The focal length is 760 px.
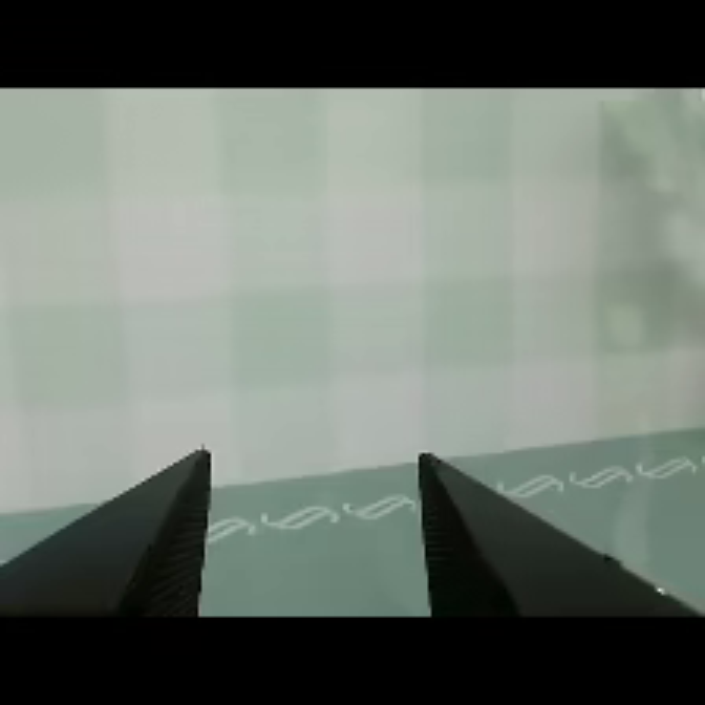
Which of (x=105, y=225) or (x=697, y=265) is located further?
(x=697, y=265)

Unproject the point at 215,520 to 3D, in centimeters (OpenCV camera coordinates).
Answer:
(-4.5, 6.2, 30.0)

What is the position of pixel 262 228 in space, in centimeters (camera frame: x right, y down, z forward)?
(-2.5, -5.2, 28.5)

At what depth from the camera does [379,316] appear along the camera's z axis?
11.91 inches

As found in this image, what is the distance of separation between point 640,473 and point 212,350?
0.20 metres

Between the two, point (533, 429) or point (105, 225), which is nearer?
point (105, 225)

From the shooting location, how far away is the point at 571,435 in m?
0.33

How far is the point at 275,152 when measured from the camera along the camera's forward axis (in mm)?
282

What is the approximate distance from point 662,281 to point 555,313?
0.05 metres

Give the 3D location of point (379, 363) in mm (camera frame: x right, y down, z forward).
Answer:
(20, 0, 306)

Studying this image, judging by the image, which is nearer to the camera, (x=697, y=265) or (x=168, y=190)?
(x=168, y=190)

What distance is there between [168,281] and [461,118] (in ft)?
0.43

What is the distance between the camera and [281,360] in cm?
29.6

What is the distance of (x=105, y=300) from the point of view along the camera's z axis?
27.6 cm

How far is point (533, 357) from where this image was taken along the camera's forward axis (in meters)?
0.32

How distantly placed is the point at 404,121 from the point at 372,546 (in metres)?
0.17

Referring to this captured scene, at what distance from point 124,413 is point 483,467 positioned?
15.1 centimetres

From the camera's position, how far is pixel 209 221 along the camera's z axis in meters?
0.28

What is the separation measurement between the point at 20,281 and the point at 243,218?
83mm

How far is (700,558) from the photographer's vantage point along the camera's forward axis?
365 mm

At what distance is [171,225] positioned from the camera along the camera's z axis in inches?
10.91
